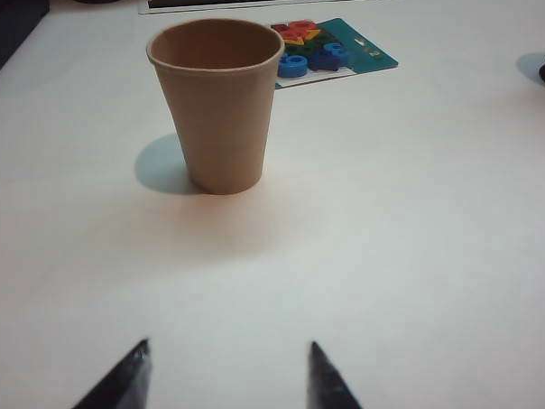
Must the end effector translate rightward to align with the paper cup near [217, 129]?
No
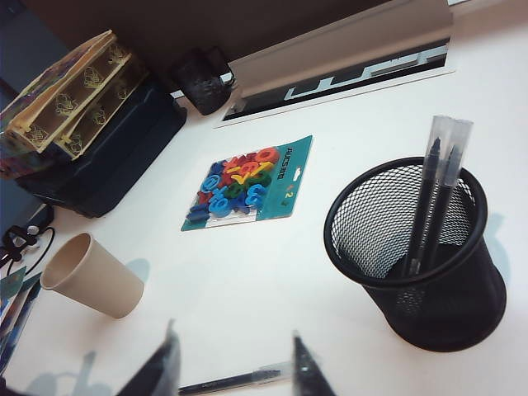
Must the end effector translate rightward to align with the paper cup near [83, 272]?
No
